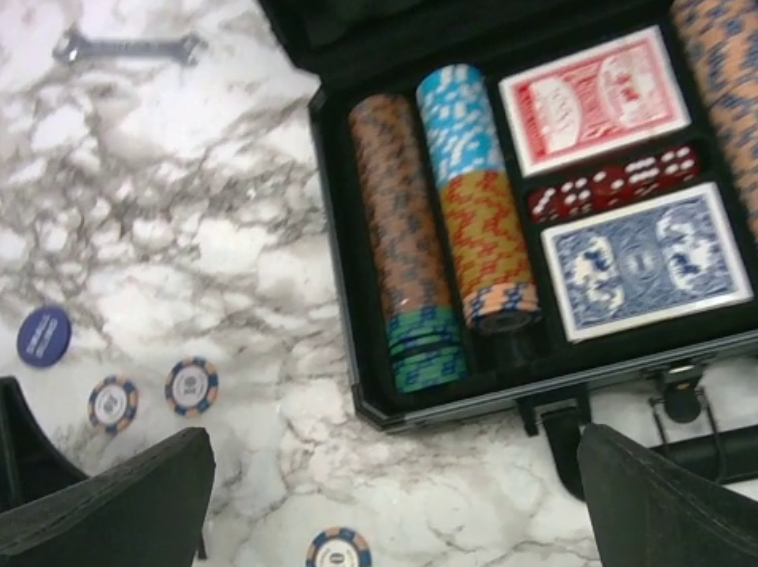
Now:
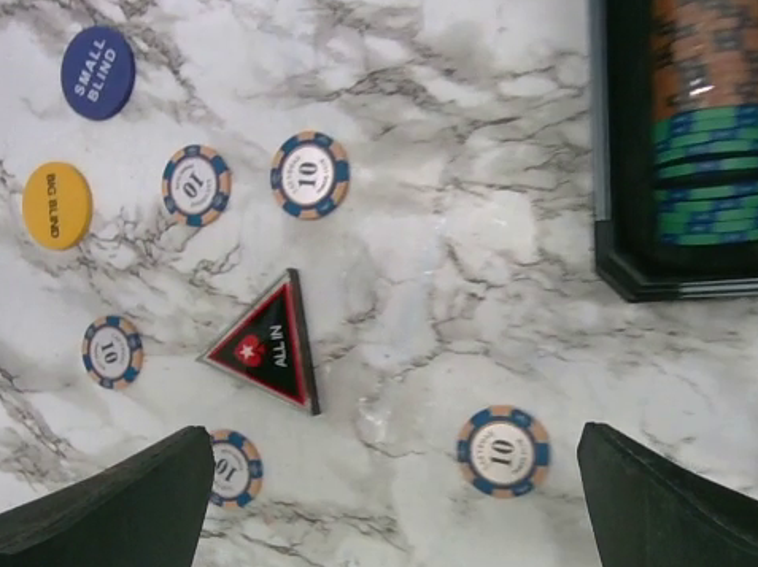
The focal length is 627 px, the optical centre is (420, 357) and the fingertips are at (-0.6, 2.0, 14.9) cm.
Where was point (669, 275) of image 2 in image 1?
[400, 411]
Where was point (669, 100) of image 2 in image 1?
[388, 311]
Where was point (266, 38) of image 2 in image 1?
[160, 302]
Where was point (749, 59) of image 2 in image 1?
[422, 283]
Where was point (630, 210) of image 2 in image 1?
[380, 377]
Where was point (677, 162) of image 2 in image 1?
[396, 344]
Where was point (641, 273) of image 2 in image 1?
[383, 413]
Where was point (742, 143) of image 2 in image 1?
[427, 329]
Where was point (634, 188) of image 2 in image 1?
[380, 363]
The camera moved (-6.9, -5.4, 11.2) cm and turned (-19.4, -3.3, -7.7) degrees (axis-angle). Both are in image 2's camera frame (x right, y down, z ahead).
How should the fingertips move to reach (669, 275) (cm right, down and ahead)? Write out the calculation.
Same point in image 1: (400, 411)
Lens distortion: small
With the camera's turn undone = (400, 411) rotated by (19.4, 3.3, 7.7) degrees = (444, 195)
Parallax in x = 444 − 669 = -225 px
Pixels from centre = 444 − 420 = 24 px
Depth = (focal length × move right − pixels from centre × move ahead) / parallax = (627 × (-6.9) − 24 × 11.2) / (-225) = (-4326.3 − 268.8) / (-225) = -4595.1 / (-225) = 20.4 cm
Right of the camera = (x − centre x) × depth / focal length = (669 − 420) × 20.4 / 627 = 8.1 cm
Down from the camera = (y − centre y) × depth / focal length = (275 − 357) × 20.4 / 627 = -2.7 cm
From the fingertips = (right, down, depth) − fingertips = (8.1, -2.7, 20.4) − (-0.6, 2.0, 14.9) = (8.7, -4.7, 5.5) cm
Would closing now pinch that exact spot? no
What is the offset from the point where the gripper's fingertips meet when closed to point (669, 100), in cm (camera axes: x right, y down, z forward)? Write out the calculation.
Same point in image 1: (388, 311)
Lens distortion: small
With the camera's turn undone = (388, 311) rotated by (19.4, 3.3, 7.7) degrees = (445, 82)
Parallax in x = 445 − 669 = -224 px
Pixels from centre = 445 − 420 = 25 px
Depth = (focal length × move right − pixels from centre × move ahead) / parallax = (627 × (-6.9) − 25 × 11.2) / (-224) = (-4326.3 − 280) / (-224) = -4606.3 / (-224) = 20.6 cm
Right of the camera = (x − centre x) × depth / focal length = (669 − 420) × 20.6 / 627 = 8.2 cm
Down from the camera = (y − centre y) × depth / focal length = (100 − 357) × 20.6 / 627 = -8.4 cm
From the fingertips = (right, down, depth) − fingertips = (8.2, -8.4, 20.6) − (-0.6, 2.0, 14.9) = (8.8, -10.4, 5.7) cm
Would closing now pinch that exact spot? no
